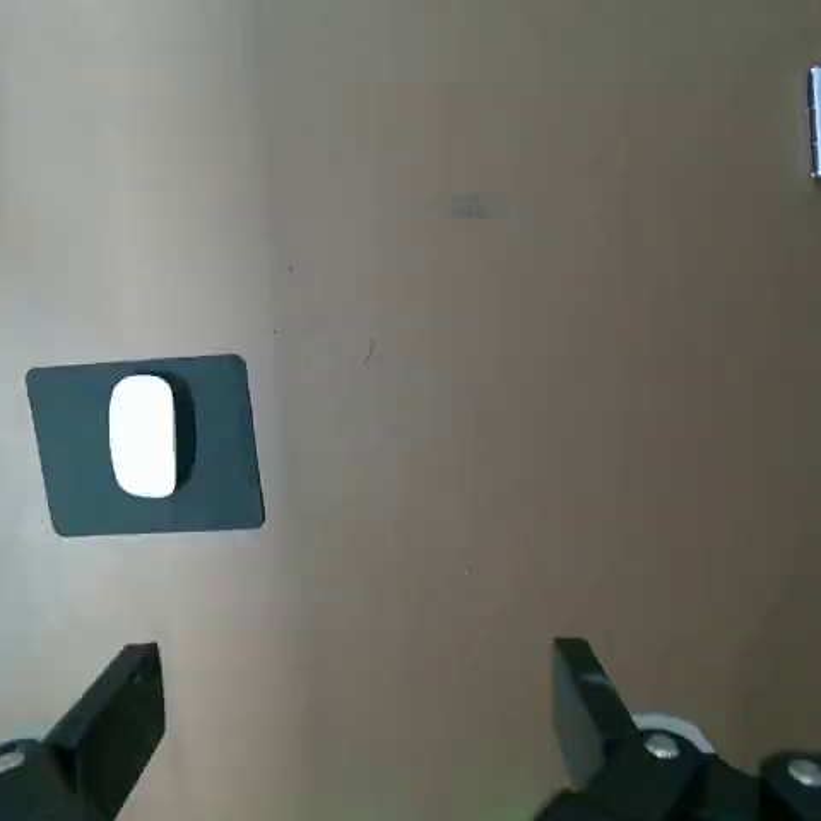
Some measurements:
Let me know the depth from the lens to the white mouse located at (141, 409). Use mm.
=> ~583 millimeters
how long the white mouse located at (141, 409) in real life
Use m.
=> ~0.110 meters
